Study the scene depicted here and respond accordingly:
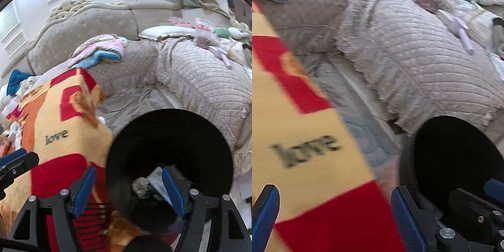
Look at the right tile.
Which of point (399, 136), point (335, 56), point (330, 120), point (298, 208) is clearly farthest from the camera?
point (335, 56)

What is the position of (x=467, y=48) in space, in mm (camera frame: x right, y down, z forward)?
(351, -291, 759)

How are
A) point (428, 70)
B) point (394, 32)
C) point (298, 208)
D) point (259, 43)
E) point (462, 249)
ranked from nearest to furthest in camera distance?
1. point (462, 249)
2. point (298, 208)
3. point (259, 43)
4. point (428, 70)
5. point (394, 32)

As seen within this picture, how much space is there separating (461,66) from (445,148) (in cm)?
46.0

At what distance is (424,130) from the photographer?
0.965 ft

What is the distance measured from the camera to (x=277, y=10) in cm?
77.5

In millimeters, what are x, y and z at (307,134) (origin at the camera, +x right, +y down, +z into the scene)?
(-63, 7, 189)

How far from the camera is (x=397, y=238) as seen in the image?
16.6 centimetres

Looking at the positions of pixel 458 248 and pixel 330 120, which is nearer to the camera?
pixel 458 248

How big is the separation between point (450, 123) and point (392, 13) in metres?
0.721

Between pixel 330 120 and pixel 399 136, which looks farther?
pixel 399 136

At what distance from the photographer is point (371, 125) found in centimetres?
93.3

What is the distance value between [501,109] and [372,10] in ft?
2.296

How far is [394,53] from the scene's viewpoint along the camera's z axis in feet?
2.813

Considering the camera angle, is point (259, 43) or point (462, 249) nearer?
point (462, 249)

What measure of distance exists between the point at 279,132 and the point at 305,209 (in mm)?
72

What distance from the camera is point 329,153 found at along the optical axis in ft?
0.614

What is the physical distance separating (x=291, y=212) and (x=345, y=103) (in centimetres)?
83.7

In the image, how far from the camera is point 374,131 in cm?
91.7

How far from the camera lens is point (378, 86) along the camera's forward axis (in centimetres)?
96.8

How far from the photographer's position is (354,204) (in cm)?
16.8

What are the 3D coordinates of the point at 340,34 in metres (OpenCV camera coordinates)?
(-0.172, -0.461, 1.025)

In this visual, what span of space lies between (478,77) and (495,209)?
648mm
